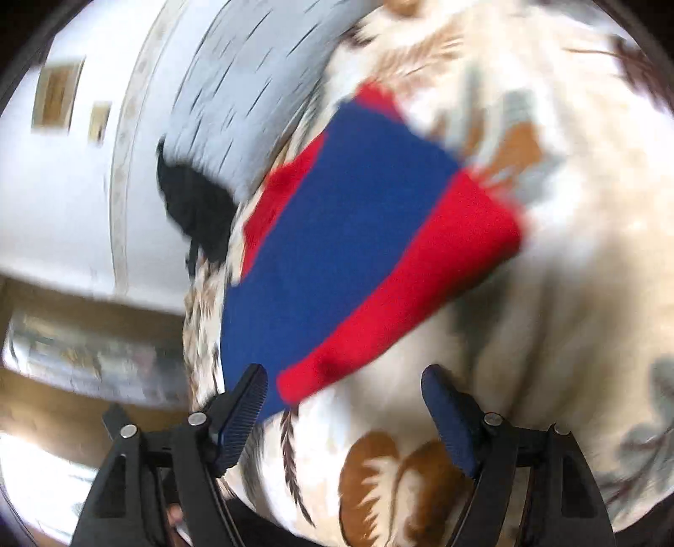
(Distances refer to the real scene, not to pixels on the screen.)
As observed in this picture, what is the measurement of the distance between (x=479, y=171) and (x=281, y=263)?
213mm

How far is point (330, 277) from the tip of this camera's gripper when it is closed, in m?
0.073

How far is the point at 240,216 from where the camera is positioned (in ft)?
1.845

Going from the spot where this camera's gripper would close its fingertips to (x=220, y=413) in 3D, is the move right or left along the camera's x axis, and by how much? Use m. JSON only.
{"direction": "left", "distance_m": 0.043}

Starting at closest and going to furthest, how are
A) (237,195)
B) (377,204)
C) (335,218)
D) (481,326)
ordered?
(481,326)
(377,204)
(335,218)
(237,195)

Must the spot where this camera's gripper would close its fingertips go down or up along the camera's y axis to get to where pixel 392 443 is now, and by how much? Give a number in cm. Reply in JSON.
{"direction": "down", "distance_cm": 3.9}

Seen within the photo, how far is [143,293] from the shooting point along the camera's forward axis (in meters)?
1.224

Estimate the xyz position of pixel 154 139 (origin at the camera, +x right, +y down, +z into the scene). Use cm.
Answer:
(-68.2, -57.3, 62.4)

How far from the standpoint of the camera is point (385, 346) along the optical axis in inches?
5.21

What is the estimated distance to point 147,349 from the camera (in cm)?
113.1

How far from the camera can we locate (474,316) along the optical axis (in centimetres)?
9.6

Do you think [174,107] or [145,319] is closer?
[174,107]

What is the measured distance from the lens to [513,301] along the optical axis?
8.3cm

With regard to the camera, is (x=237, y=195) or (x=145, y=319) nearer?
(x=237, y=195)

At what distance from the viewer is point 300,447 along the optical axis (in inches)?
7.27

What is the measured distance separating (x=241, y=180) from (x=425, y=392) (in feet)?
1.577

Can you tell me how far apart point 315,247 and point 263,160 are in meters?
0.315

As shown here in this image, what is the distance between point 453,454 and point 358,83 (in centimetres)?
33.9

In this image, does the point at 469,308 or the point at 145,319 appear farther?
the point at 145,319

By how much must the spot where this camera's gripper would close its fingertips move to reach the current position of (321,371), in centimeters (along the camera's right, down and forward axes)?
(-1.4, 1.3, 3.5)

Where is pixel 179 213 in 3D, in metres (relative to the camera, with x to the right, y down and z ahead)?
(-0.505, -0.257, 0.661)

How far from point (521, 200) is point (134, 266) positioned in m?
1.571

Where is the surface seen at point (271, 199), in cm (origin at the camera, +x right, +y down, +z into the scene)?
(-9.6, -13.3, 32.9)

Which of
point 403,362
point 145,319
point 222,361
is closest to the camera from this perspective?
point 403,362

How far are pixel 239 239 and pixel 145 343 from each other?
1138 mm

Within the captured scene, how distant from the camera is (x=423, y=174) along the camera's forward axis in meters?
0.126

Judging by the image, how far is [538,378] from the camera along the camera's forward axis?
0.224 ft
